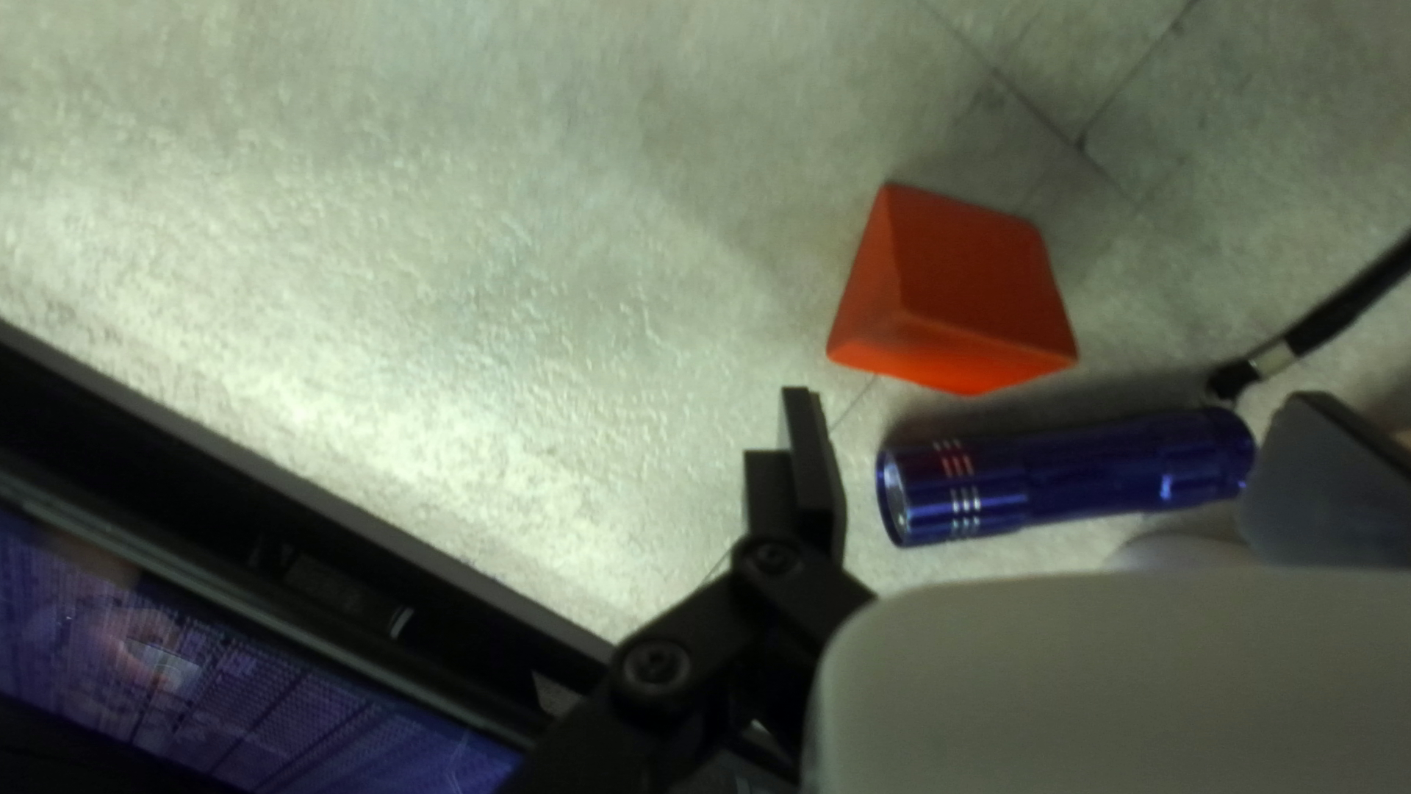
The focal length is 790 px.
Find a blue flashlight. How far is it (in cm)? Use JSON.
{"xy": [1065, 475], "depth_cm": 18.5}
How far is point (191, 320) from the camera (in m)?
0.174
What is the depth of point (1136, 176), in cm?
18.3
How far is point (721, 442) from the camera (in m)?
0.197
